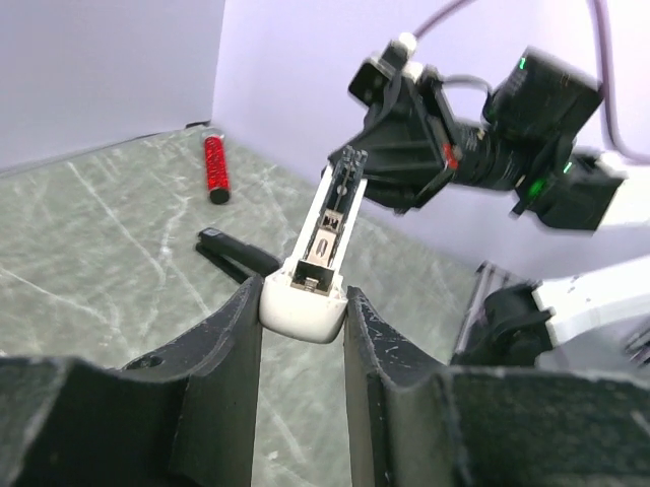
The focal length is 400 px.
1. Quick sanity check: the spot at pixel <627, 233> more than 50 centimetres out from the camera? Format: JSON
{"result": true}
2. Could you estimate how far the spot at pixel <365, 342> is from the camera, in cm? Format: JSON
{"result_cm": 9.2}
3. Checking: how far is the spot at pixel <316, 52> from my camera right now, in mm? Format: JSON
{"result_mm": 772}
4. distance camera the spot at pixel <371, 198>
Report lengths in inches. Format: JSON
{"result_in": 11.6}
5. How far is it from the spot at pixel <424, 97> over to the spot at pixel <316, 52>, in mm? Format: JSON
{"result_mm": 526}
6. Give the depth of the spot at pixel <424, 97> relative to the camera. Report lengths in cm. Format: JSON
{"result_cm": 32.4}
